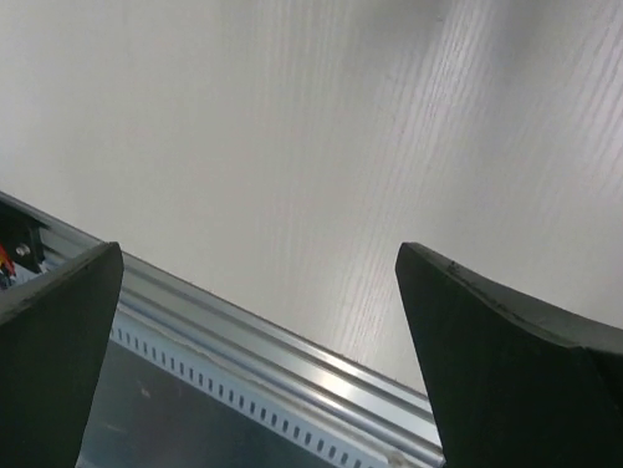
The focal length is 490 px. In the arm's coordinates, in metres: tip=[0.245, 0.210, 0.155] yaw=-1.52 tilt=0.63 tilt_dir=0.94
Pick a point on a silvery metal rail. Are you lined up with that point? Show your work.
Silvery metal rail: at (366, 423)
Spot straight below the gripper: (381, 114)
Gap right in the picture: about 0.015 m, after correcting for the viewing angle (in raw pixels, the point is left of the landing spot)
Gap up in the picture: about -0.250 m
Picture right, in the arm's axes = (cos(yaw), sin(yaw)) = (cos(-1.52), sin(-1.52)) = (0.051, -0.999)
Picture up, in the arm's axes = (-sin(yaw), cos(yaw)) = (0.999, 0.051)
Move = gap right * picture right + gap up * picture up = 0.015 * (0.051, -0.999) + (-0.250) * (0.999, 0.051) = (-0.249, -0.028) m
Target = tip + move = (0.245, 0.210) + (-0.249, -0.028) = (-0.004, 0.182) m
Distance to move = sqrt((-0.249)^2 + (-0.028)^2) = 0.251 m
Lined up (within 0.02 m)? 0.251 >= 0.02, so no
